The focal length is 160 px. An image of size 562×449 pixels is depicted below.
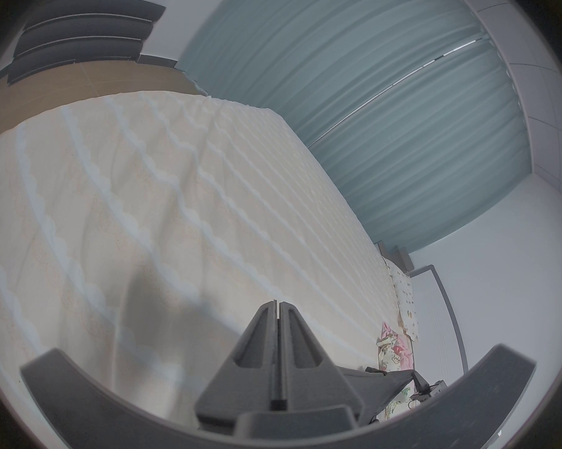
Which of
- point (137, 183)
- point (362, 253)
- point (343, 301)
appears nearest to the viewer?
point (137, 183)

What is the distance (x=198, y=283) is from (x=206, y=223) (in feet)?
0.270

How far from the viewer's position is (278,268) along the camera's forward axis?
0.272 metres

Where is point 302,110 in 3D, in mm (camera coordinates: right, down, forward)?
(180, -949, 1158)

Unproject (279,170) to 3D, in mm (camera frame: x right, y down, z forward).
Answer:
(-5, -163, 476)

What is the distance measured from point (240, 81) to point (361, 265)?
172.0cm

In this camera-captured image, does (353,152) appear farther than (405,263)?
No

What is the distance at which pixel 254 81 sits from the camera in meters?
1.108

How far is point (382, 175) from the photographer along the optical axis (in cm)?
127.3

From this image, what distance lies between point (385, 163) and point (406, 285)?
115.6 centimetres

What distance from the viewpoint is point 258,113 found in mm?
637

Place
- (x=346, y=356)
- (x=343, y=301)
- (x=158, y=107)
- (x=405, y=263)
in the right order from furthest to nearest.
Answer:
(x=405, y=263) → (x=343, y=301) → (x=346, y=356) → (x=158, y=107)

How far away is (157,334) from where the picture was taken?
0.345ft

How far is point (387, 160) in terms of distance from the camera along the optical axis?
1.189m

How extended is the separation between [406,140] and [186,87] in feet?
6.808

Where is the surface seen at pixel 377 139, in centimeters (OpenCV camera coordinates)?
(80.4, -70.2, 111.6)

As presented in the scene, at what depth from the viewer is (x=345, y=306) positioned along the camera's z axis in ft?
1.296

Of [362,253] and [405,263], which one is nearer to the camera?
[362,253]

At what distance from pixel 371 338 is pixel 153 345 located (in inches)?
24.46

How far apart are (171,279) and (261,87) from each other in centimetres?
159.2

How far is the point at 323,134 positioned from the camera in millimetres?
1219

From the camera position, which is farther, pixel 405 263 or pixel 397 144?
pixel 405 263

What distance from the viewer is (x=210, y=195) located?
23.6 cm
